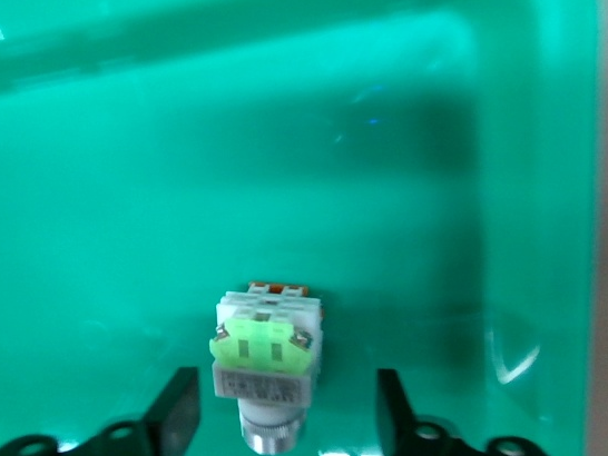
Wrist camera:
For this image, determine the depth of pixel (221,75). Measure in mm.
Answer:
145 millimetres
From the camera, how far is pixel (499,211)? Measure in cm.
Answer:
14.3 centimetres
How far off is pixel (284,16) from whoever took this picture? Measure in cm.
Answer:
13.4 centimetres
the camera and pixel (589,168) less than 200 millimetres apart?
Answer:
Yes
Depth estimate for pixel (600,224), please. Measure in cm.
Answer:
14.2 centimetres
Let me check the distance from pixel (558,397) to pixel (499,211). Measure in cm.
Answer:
7.2 centimetres
